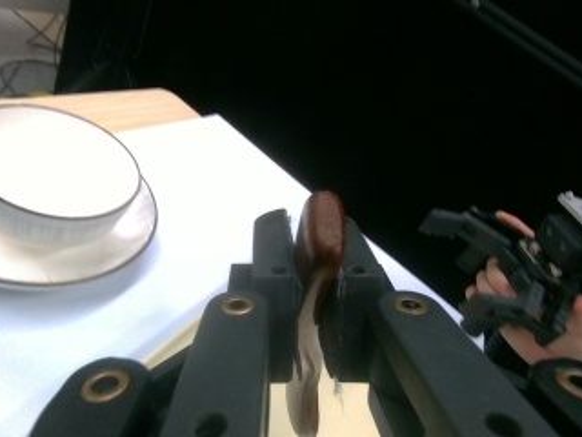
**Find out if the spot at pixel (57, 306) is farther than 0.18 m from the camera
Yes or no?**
yes

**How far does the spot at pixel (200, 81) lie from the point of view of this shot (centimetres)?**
around 141.9 cm

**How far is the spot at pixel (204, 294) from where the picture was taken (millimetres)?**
around 341 mm

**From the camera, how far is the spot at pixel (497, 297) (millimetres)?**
around 307 mm

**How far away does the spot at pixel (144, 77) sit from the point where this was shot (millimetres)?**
around 1511 mm

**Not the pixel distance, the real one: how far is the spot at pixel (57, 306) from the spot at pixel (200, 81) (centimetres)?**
around 129.8 cm

